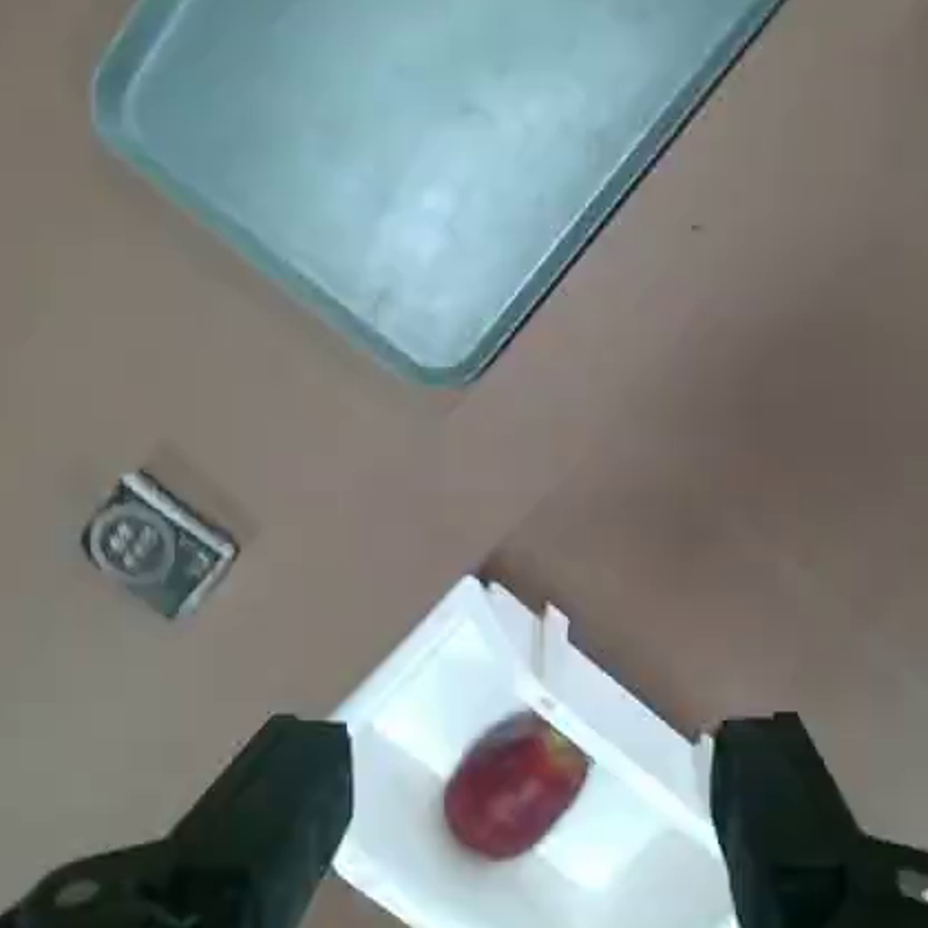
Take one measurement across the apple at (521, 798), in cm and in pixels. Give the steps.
Real size ≈ 6.5 cm
Endpoints: (469, 751), (551, 825)
Size in pixels = sqrt((551 - 469)^2 + (825 - 751)^2) = 110 px
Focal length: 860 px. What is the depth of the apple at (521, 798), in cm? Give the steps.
Depth = focal length * real size / size in pixels = 860 * 6.5 / 110 = 50.8 cm
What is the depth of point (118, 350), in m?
0.486
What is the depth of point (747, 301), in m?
0.484
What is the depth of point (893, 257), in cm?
47.9
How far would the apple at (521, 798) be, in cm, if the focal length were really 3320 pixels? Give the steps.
Depth = focal length * real size / size in pixels = 3320 * 6.5 / 110 = 196.2 cm
